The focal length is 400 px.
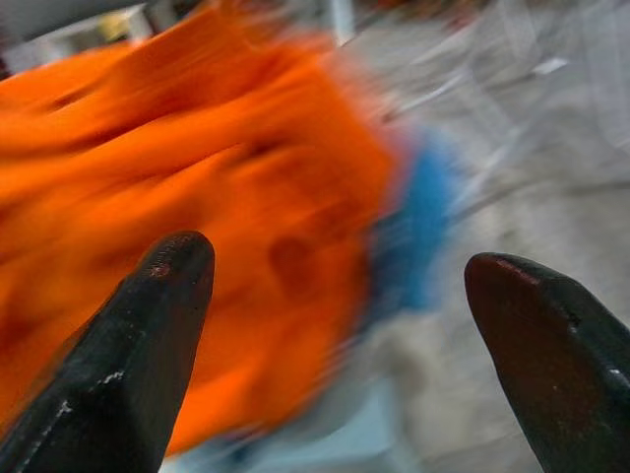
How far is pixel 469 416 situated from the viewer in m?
0.816

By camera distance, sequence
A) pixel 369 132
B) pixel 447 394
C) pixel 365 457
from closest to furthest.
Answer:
pixel 369 132 → pixel 365 457 → pixel 447 394

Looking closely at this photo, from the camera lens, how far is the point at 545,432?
0.071m

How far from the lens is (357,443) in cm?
51.9

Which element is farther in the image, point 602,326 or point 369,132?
point 369,132

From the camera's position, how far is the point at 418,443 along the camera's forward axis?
0.807 metres

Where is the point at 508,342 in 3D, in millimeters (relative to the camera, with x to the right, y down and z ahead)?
(40, 22, 83)

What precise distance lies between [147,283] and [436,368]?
88.2 centimetres

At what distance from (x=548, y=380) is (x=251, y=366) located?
0.119 m

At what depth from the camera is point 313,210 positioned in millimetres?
178

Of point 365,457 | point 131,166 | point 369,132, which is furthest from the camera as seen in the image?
point 365,457

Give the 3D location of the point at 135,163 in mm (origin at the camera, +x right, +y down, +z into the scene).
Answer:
(-66, -27, 145)

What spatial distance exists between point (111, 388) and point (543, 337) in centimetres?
7.1

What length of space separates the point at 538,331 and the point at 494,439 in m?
0.877

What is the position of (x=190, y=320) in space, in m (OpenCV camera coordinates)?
(-0.027, 0.018, 0.084)

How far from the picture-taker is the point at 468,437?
801mm

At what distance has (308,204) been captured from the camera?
17.6cm

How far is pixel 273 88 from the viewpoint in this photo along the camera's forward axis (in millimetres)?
168

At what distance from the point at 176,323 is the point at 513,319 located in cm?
6.7

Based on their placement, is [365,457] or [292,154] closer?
[292,154]

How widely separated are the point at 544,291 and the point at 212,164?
0.118 meters

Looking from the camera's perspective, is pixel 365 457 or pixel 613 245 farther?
pixel 613 245

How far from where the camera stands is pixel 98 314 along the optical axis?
65mm
